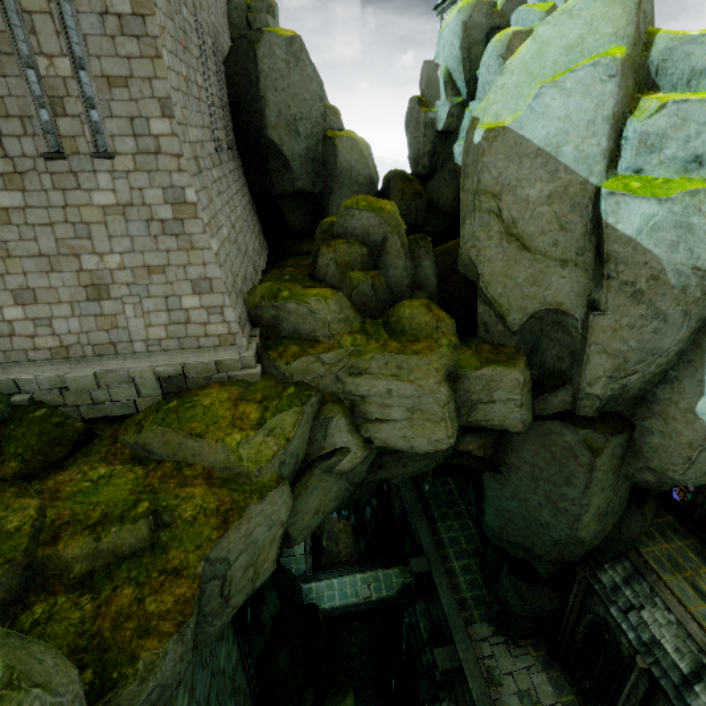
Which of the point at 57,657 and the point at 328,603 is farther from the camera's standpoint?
the point at 328,603

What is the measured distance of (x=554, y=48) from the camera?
10883 millimetres

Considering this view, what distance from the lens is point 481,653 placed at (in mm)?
18600

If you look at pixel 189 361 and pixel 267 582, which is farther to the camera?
pixel 267 582

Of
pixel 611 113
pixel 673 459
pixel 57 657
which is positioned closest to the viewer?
pixel 57 657

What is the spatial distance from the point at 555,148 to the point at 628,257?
338 cm

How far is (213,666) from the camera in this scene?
12461mm

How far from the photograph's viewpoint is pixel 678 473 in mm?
11080

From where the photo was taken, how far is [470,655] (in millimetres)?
18018

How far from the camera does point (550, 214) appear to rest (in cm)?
1097

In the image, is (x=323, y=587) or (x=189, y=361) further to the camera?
(x=323, y=587)

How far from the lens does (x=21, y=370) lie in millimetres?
10609

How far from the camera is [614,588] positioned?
1465cm

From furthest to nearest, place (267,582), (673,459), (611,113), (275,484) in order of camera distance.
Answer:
(267,582) → (673,459) → (611,113) → (275,484)

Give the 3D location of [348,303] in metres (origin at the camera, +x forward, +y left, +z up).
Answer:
(12.55, 0.11, 1.47)

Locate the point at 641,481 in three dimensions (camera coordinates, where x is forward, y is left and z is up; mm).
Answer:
(12217, -8712, -3881)

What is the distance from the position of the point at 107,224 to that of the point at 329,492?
27.7 ft

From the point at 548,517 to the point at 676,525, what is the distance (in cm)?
631

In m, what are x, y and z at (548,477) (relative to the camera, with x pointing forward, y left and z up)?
(12.76, -6.06, -3.87)

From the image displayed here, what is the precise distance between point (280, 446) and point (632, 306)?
9.19 metres

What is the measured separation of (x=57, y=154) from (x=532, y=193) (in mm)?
11281

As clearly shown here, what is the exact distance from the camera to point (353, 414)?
11793 millimetres

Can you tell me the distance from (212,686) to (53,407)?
8.81 meters
